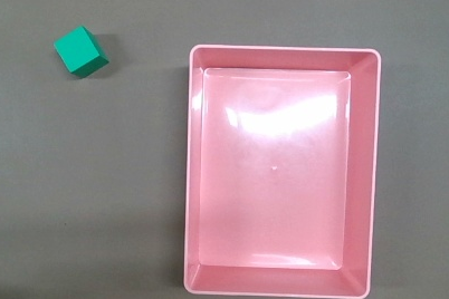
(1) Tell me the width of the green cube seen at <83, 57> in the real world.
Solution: 5.5 centimeters
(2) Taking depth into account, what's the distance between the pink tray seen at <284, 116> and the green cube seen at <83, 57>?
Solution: 30.0 centimeters
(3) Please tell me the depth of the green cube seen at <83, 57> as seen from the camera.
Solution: 60.0 centimeters
